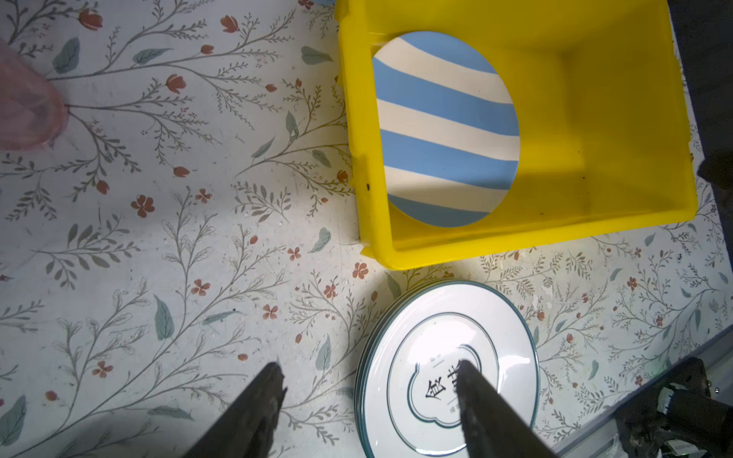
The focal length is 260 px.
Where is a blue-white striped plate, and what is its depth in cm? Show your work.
Pixel: (449, 124)
Opposite edges: (438, 33), (460, 226)
Size in the image = √((460 - 438)² + (226 - 33)²) = 194 px
Real size ≈ 20.4 cm
Distance = focal length × real size / size in the image = 260 × 20.4 / 194 = 27.3 cm
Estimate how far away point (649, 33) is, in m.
0.29
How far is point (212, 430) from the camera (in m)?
0.07
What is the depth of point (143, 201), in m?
0.22
